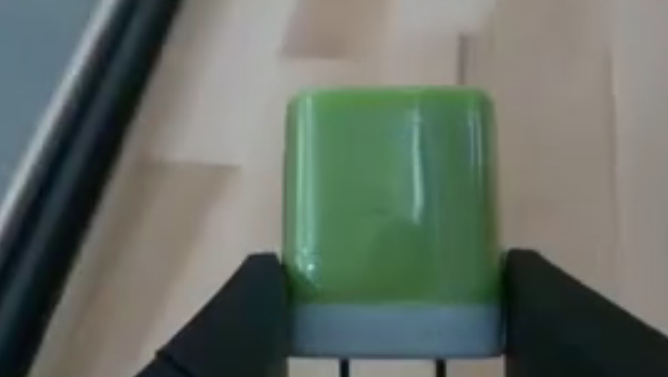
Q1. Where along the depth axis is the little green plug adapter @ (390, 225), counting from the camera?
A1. 4 in.

